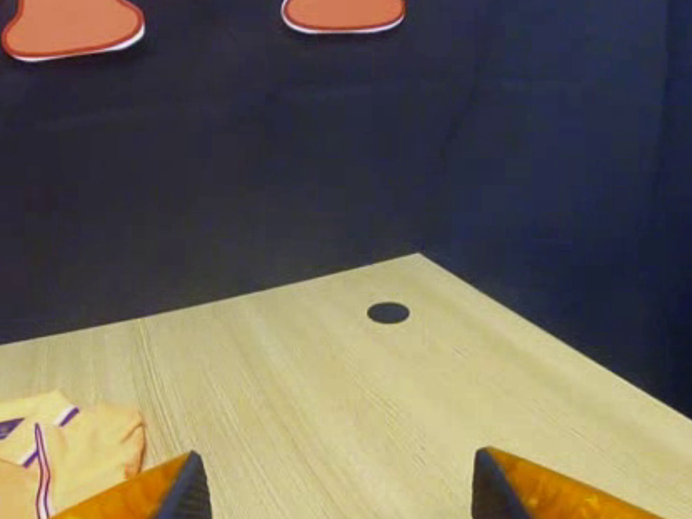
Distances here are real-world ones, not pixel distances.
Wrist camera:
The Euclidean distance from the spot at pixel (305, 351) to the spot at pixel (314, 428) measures 13.8 cm.
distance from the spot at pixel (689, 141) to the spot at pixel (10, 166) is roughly 81.2 cm
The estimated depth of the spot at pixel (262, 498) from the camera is 37.3 cm.
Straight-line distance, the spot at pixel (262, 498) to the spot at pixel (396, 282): 41.9 cm.
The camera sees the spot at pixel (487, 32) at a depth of 65.2 cm.
